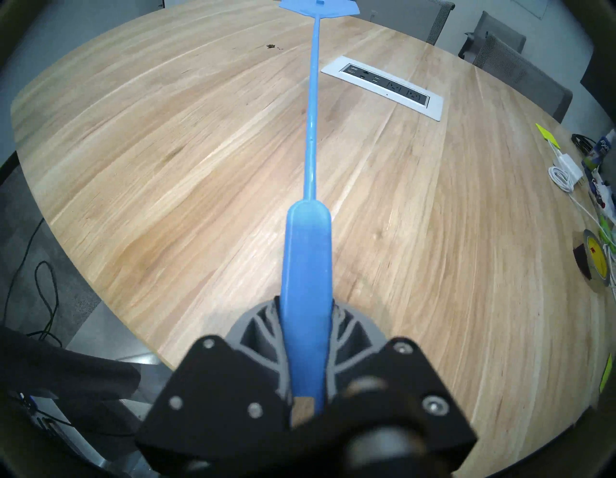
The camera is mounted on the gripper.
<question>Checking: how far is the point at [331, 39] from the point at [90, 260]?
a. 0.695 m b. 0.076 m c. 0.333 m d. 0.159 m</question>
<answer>a. 0.695 m</answer>
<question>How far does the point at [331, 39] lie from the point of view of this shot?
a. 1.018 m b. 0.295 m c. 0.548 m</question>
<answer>c. 0.548 m</answer>
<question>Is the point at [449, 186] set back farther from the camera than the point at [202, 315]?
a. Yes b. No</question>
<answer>a. Yes</answer>
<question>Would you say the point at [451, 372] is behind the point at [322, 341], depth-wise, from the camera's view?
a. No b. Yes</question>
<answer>b. Yes</answer>
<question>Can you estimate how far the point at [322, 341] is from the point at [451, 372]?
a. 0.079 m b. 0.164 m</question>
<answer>b. 0.164 m</answer>
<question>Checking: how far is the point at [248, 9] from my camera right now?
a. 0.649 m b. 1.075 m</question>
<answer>a. 0.649 m</answer>
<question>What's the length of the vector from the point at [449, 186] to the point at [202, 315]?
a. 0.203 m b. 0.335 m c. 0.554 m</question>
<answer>b. 0.335 m</answer>
